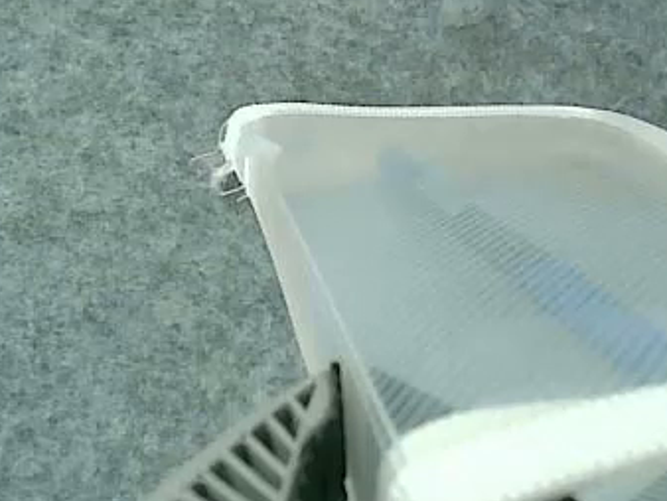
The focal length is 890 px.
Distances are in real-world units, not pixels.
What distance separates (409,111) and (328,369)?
0.20m

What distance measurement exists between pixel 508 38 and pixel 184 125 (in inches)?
4.96

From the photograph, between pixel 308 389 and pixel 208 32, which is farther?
pixel 208 32

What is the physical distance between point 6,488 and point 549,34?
24.6cm

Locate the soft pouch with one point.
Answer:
[602, 294]

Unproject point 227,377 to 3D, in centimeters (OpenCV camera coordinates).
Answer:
(-3.3, 4.0, 28.5)

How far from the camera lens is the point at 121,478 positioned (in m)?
0.27

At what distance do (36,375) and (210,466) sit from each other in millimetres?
186

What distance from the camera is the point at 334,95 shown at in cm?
32.6

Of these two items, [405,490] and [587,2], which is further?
[587,2]

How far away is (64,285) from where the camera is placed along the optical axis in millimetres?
294

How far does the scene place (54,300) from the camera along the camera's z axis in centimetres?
29.2

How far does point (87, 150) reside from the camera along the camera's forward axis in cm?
31.3

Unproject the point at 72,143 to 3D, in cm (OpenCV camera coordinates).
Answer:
(-8.6, -3.5, 31.3)

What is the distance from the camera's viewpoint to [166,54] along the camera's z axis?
0.33 meters

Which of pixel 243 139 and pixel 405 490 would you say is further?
pixel 243 139

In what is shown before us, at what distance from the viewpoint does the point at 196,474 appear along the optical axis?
0.362 feet

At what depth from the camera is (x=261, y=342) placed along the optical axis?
0.951 feet
